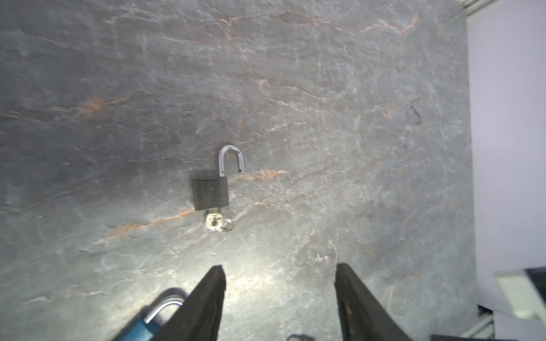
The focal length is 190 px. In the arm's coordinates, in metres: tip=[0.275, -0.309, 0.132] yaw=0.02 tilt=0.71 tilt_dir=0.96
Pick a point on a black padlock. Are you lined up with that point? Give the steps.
Black padlock: at (210, 189)
Going straight down, the gripper lands at: (222, 230)
Offset right in the picture ≈ -0.014 m
Offset up in the picture ≈ 0.039 m
Picture right, in the arm's axes = (cos(yaw), sin(yaw)) = (cos(0.02), sin(0.02)) = (1.000, 0.020)
Picture up, in the arm's axes = (-sin(yaw), cos(yaw)) = (-0.020, 1.000)
Move = offset right · picture right + offset up · picture up = -0.014 · (1.000, 0.020) + 0.039 · (-0.020, 1.000) = (-0.015, 0.039) m
Goal = tip + move = (0.275, -0.309) + (-0.015, 0.039) = (0.260, -0.270) m
Distance to move = √((-0.015)² + 0.039²) = 0.042 m
Lined up (within 0.02 m)? 0.042 ≥ 0.02, so no
